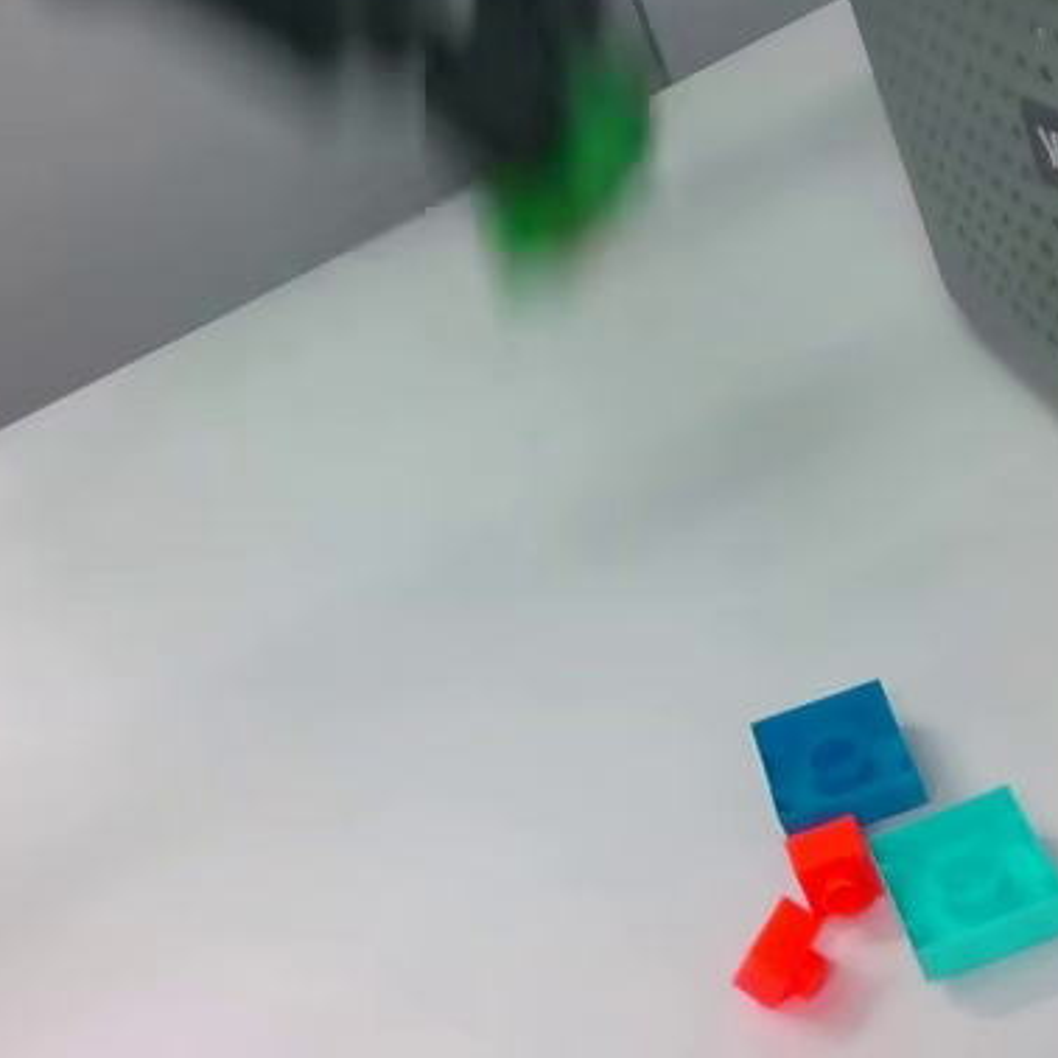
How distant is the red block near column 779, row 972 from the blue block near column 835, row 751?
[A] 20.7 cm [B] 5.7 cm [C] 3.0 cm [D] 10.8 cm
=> B
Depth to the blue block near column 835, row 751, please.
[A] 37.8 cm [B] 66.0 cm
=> A
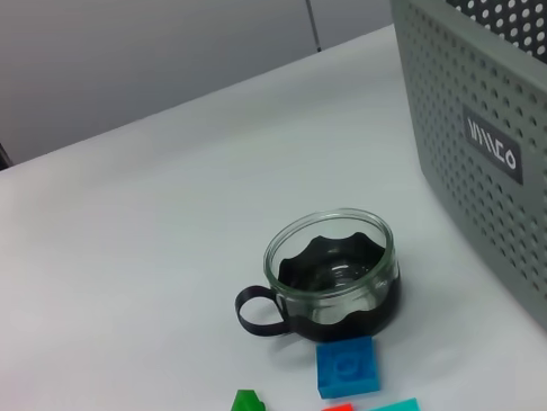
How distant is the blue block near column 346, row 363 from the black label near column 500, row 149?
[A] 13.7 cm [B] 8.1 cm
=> A
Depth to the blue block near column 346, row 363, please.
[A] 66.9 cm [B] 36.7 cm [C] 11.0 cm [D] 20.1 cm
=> B
